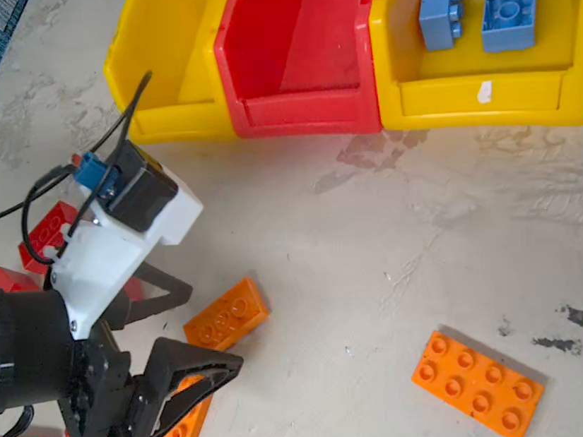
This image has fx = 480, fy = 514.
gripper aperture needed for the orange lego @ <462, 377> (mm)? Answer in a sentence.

The real-world width of the orange lego @ <462, 377> is close to 31 mm.

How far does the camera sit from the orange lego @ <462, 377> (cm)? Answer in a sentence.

The orange lego @ <462, 377> has a depth from the camera of 26.8 cm.

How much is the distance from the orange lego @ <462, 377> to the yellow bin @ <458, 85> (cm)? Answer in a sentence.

The actual distance between the orange lego @ <462, 377> and the yellow bin @ <458, 85> is close to 16.0 cm.

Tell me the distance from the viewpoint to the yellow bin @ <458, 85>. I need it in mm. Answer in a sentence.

Looking through the camera, the yellow bin @ <458, 85> is about 286 mm away.

